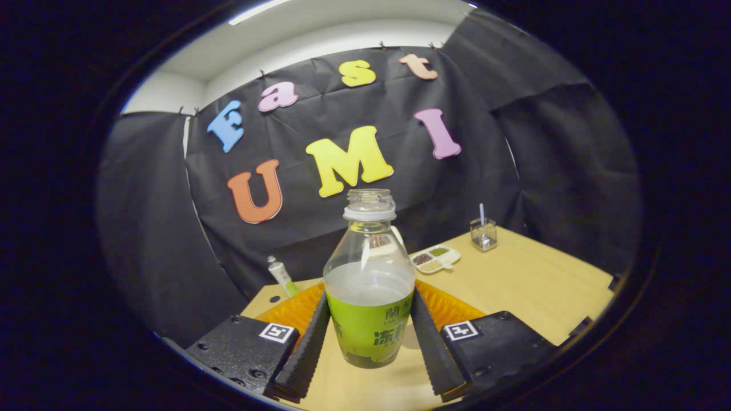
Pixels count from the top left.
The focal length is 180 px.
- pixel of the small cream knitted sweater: No small cream knitted sweater in this image.
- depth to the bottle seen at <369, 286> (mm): 96
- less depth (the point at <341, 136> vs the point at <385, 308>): point at <385, 308>
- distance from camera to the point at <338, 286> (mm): 100
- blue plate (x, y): Not in view.
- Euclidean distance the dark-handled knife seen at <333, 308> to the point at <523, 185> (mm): Not in this picture.
